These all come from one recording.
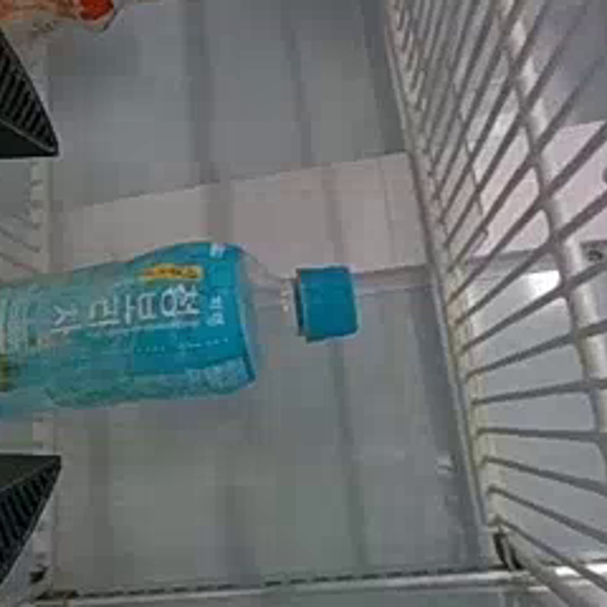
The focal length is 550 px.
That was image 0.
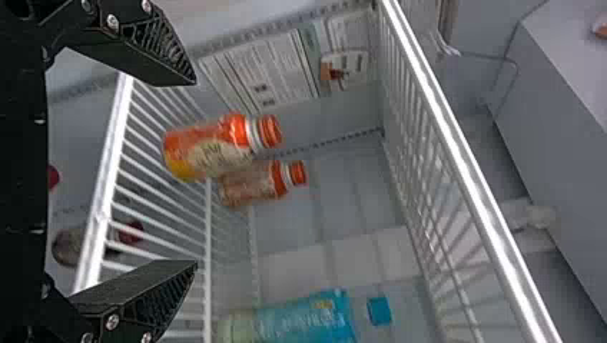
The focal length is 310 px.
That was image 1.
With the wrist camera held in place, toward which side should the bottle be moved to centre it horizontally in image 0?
Right
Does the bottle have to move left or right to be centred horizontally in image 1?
Right
